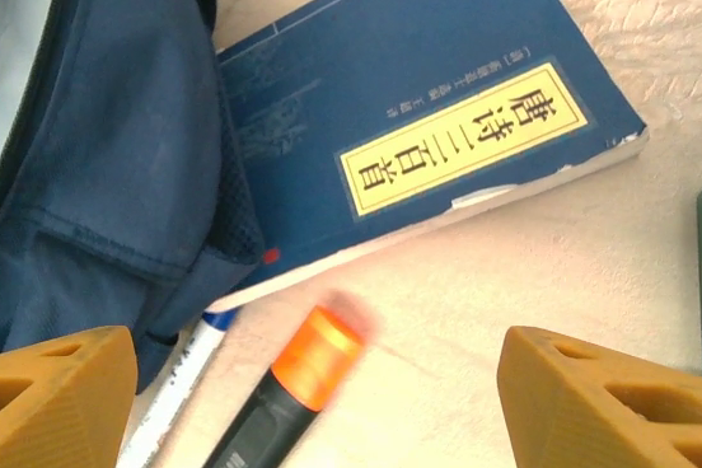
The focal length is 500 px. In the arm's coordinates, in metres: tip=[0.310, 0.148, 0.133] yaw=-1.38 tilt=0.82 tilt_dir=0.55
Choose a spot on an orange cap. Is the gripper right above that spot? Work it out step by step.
Orange cap: pixel (293, 389)
Spot straight below the gripper: (424, 334)
Offset right in the image ≈ -0.051 m
Offset up in the image ≈ -0.022 m
Image right, in the arm's axes = (cos(yaw), sin(yaw)) = (cos(-1.38), sin(-1.38)) = (0.190, -0.982)
Image up, in the arm's axes = (-sin(yaw), cos(yaw)) = (0.982, 0.190)
Move = offset right · image right + offset up · image up = -0.051 · (0.190, -0.982) + (-0.022) · (0.982, 0.190) = (-0.031, 0.046) m
Goal = tip + move = (0.310, 0.148) + (-0.031, 0.046) = (0.279, 0.194) m
Distance to move = √((-0.031)² + 0.046²) = 0.055 m
Lined up (within 0.02 m)? 0.055 ≥ 0.02, so no
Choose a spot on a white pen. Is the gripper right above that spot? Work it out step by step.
White pen: pixel (171, 394)
Spot straight below the gripper: (424, 334)
Offset right in the image ≈ -0.112 m
Offset up in the image ≈ -0.028 m
Image right, in the arm's axes = (cos(yaw), sin(yaw)) = (cos(-1.38), sin(-1.38)) = (0.190, -0.982)
Image up, in the arm's axes = (-sin(yaw), cos(yaw)) = (0.982, 0.190)
Move = offset right · image right + offset up · image up = -0.112 · (0.190, -0.982) + (-0.028) · (0.982, 0.190) = (-0.049, 0.105) m
Goal = tip + move = (0.310, 0.148) + (-0.049, 0.105) = (0.261, 0.253) m
Distance to move = √((-0.049)² + 0.105²) = 0.116 m
Lined up (within 0.02 m)? 0.116 ≥ 0.02, so no
